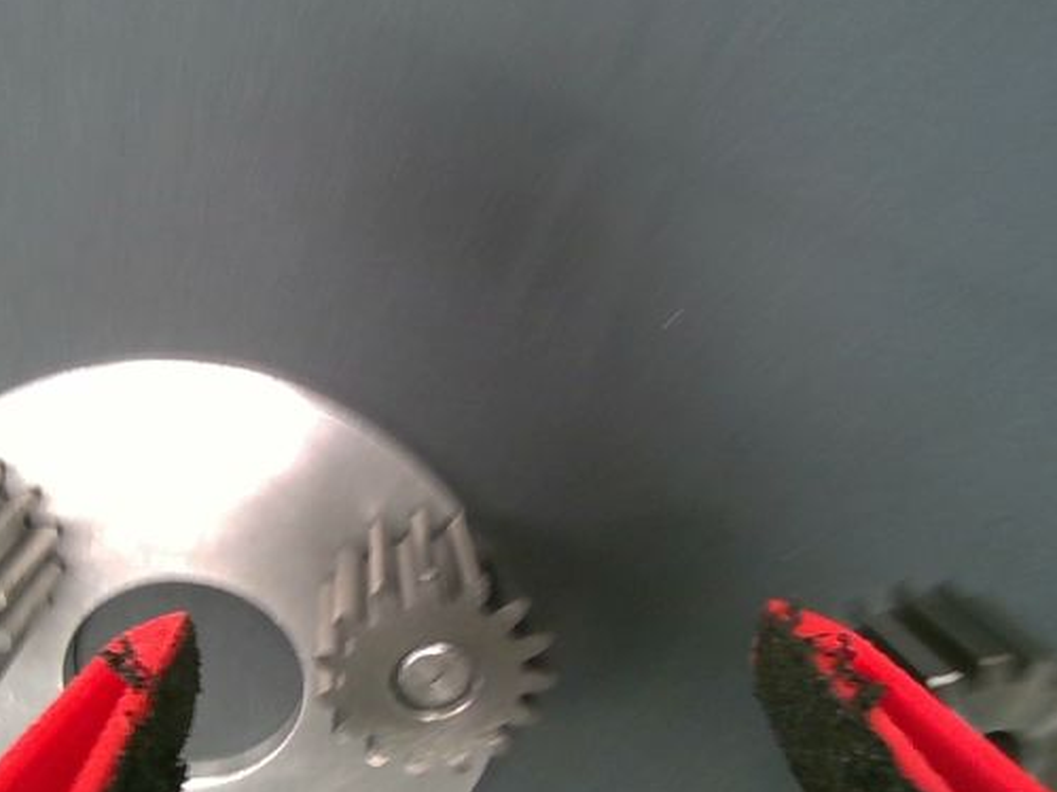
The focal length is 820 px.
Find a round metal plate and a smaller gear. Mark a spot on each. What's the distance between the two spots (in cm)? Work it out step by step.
Round metal plate: at (215, 475), depth ≈ 15.9 cm
Smaller gear: at (431, 670), depth ≈ 14.3 cm
Gap across the image ≈ 5.3 cm
Depth gap = 15.9 - 14.3 = 1.6 cm
Straight-line distance = √(gap across the image² + depth gap²) = √(5.3² + 1.6²) = 5.5 cm
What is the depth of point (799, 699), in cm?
8.3
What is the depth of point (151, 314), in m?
0.16
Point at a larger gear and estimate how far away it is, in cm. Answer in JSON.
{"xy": [992, 672], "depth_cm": 16.7}
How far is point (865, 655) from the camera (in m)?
0.08
